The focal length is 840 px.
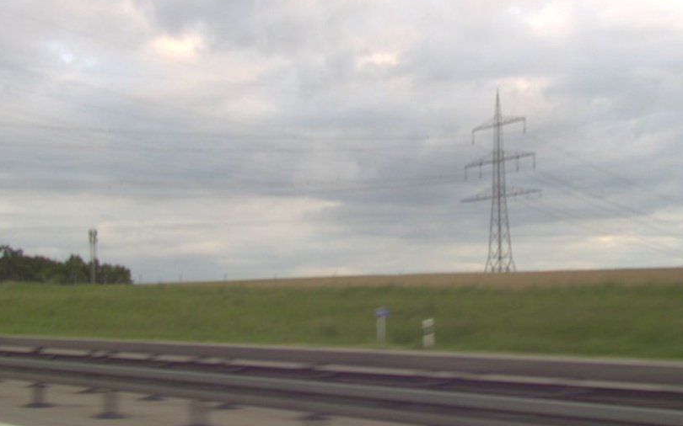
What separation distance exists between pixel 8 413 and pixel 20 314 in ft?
157

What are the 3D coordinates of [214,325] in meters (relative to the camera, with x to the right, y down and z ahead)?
(-6.02, 5.23, 39.72)

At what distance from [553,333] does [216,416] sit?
58.5ft

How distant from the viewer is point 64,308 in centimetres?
5588

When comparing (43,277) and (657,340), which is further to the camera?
(43,277)

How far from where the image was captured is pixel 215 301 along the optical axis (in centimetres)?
4849

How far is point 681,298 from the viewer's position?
102 ft

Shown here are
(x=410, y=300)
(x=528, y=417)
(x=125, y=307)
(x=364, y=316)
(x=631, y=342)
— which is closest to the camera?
(x=528, y=417)

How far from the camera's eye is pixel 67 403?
45.2ft

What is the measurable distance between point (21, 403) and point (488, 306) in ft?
77.5

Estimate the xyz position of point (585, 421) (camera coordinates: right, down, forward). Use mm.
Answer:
(1930, 1604, 6483)

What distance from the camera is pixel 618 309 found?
2985cm

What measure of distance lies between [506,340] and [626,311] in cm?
550

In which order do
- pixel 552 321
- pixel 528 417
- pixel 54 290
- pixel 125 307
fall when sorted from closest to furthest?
pixel 528 417, pixel 552 321, pixel 125 307, pixel 54 290

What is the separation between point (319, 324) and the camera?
3798 cm

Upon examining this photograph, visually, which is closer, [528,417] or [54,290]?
[528,417]

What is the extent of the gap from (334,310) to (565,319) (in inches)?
542

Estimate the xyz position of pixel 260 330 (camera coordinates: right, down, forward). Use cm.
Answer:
(-361, 512, 3734)

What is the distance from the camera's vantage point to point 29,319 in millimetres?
54401

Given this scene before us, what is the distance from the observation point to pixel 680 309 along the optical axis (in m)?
29.0

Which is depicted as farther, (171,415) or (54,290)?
(54,290)

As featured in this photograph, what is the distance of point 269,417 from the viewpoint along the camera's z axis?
1202cm

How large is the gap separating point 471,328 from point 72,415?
2012 cm
